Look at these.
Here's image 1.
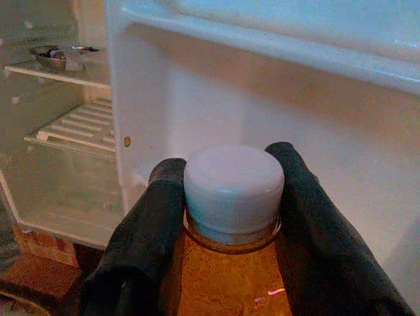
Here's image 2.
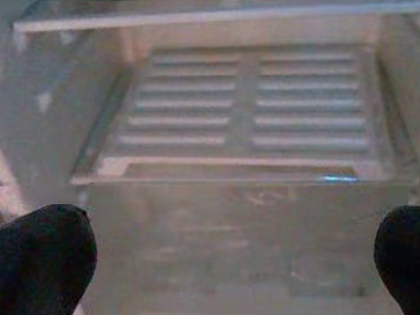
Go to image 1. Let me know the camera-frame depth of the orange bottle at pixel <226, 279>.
0.079 m.
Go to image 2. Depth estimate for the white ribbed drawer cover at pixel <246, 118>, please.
0.538 m.
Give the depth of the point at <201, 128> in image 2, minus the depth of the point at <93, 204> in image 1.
-0.244 m.
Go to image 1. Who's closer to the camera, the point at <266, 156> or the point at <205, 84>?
The point at <266, 156>.
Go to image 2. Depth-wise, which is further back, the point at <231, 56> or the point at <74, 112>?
The point at <231, 56>.
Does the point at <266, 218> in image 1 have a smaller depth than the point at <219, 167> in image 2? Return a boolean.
True
